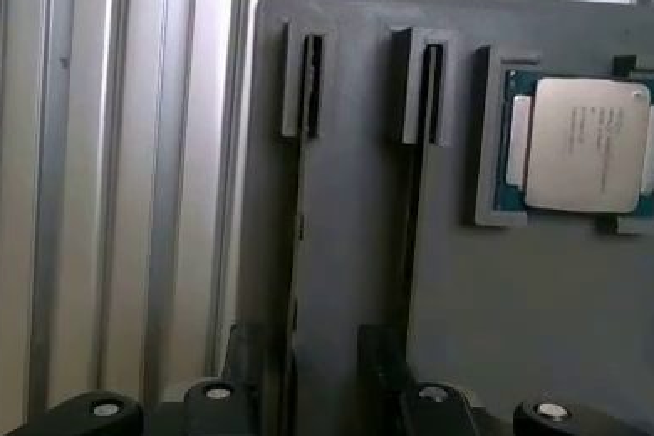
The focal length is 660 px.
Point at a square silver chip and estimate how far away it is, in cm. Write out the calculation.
Location: (591, 121)
Edges: (581, 210), (593, 80)
Size in pixels = sqrt((593 - 581)^2 + (210 - 80)^2) = 131 px
True size ≈ 4.1 cm
Depth = focal length * true size / size in pixels = 660 * 4.1 / 131 = 20.7 cm
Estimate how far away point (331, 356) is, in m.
0.23
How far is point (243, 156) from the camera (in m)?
0.23
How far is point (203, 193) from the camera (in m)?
0.23
